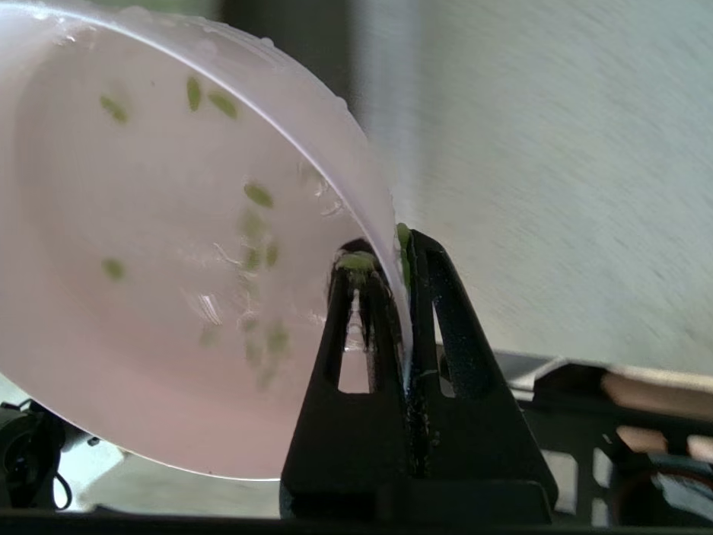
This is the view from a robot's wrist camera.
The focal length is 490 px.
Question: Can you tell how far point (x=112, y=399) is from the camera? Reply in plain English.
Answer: Roughly 14.5 cm.

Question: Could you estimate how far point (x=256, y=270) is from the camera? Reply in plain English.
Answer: Roughly 15.8 cm.

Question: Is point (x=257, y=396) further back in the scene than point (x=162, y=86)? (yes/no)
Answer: Yes.

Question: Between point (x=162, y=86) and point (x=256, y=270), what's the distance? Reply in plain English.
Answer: roughly 6.0 cm

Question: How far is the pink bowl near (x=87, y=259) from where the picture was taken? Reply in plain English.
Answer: Looks like 14.8 cm.

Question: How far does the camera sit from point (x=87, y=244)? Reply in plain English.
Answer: Roughly 14.7 cm.

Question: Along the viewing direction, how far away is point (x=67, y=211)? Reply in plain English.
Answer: Estimated at 14.2 cm.

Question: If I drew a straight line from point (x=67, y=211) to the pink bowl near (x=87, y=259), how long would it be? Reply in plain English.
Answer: Roughly 1.5 cm.

